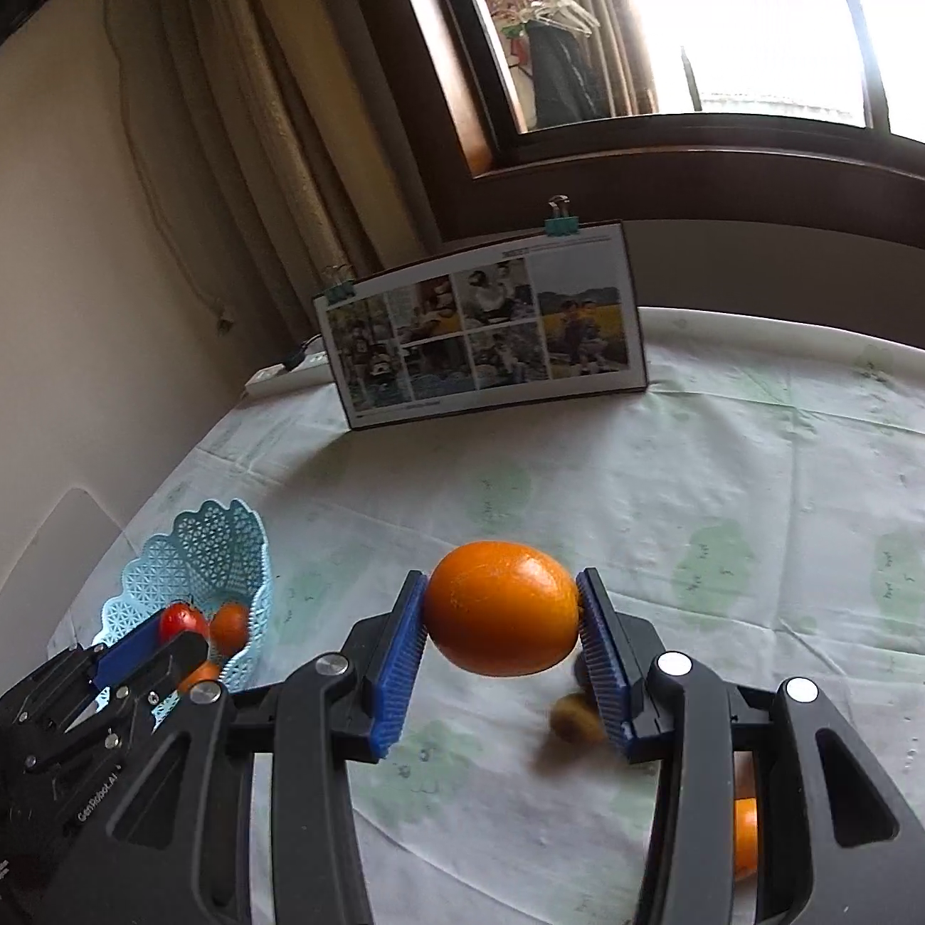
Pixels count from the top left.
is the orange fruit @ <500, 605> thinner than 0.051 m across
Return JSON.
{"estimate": true}

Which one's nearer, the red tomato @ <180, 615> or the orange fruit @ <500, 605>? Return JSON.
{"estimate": "orange fruit"}

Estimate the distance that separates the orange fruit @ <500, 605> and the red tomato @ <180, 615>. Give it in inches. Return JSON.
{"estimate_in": 6.4}

